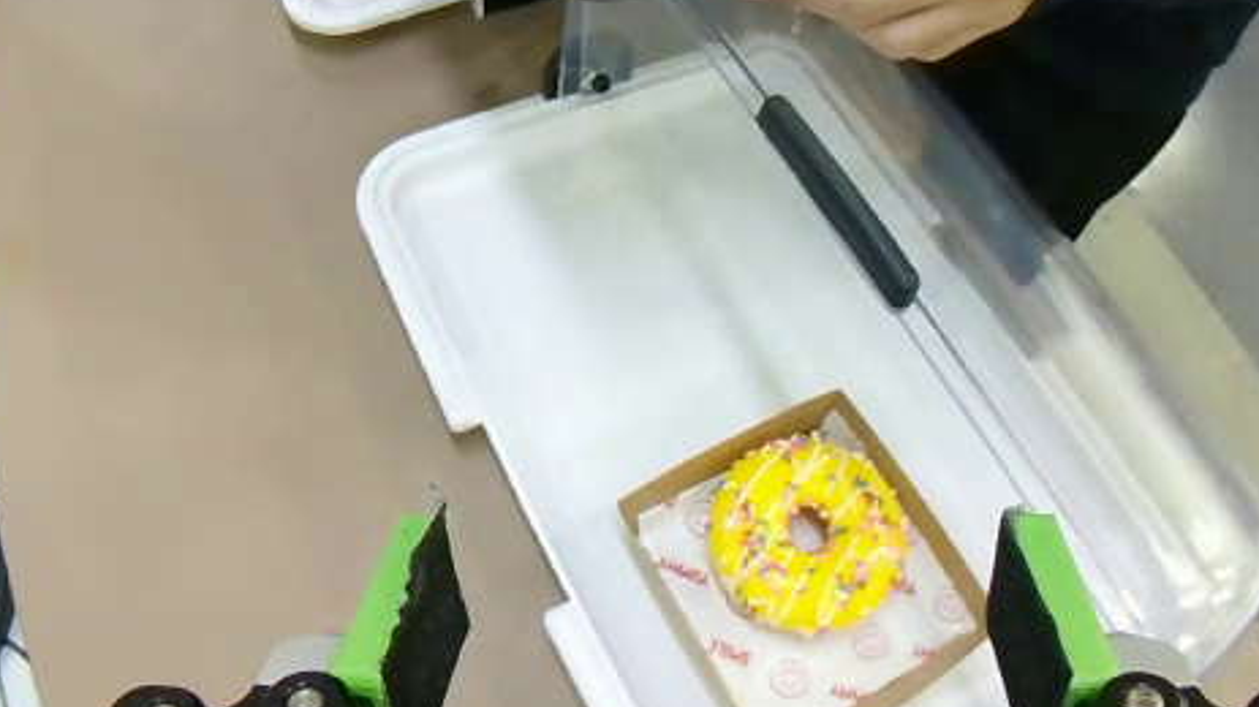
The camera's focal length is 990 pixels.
Would the yellow donut near 792,588 make it through a 20 centimeters-wide passage? True or false?
=> true
How far into the scene is the yellow donut near 792,588, counting from the camera? I need it in centimetres. Just the number.
=> 42.6
